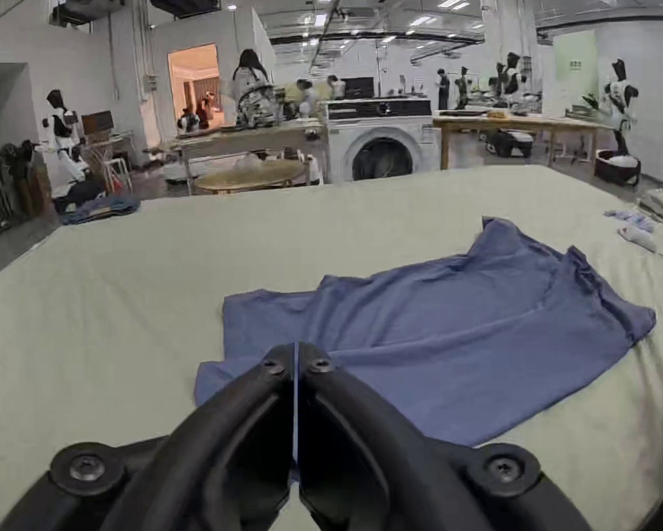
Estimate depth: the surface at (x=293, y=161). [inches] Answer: 76.8in.
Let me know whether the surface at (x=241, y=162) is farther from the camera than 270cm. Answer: No.
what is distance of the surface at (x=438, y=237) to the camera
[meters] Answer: 0.635m.
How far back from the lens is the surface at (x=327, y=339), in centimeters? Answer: 39.6cm.
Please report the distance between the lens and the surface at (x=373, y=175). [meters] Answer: 1.589m.
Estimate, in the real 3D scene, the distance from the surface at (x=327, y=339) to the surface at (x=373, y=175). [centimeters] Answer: 135.3cm.
